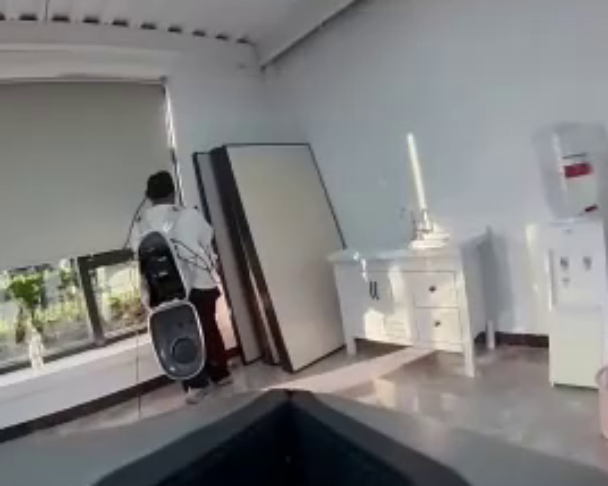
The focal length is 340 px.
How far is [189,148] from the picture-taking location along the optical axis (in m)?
2.895

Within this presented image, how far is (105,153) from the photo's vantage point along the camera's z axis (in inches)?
101.28

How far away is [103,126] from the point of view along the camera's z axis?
2.558 m

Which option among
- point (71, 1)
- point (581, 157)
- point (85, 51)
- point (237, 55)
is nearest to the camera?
point (581, 157)

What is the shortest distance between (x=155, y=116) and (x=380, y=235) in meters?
2.291

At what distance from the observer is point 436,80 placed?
2.215 meters

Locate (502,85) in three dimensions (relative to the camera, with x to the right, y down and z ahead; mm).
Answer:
(1282, -993, 1898)

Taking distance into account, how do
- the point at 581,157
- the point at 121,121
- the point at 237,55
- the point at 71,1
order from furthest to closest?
the point at 237,55 → the point at 121,121 → the point at 71,1 → the point at 581,157

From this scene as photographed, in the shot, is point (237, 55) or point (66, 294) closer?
point (66, 294)

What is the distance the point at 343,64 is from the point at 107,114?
2112 millimetres

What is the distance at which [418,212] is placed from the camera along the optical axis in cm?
255.7

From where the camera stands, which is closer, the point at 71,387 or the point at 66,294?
the point at 71,387

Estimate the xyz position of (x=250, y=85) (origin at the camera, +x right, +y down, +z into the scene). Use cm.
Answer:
(-55.6, -165.7, 334.8)

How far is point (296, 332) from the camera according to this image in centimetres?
261.5

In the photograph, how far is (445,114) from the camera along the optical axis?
7.322ft

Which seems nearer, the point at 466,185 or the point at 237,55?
the point at 466,185

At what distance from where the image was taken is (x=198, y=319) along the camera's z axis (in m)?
2.048

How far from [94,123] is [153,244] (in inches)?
53.86

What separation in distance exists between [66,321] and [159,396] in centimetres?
96.8

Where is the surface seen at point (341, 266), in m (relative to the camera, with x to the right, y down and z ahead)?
(0.284, 0.183, 2.600)

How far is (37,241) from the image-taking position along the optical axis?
2.216 metres

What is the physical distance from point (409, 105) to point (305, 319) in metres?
1.840

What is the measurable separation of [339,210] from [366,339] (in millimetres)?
1179
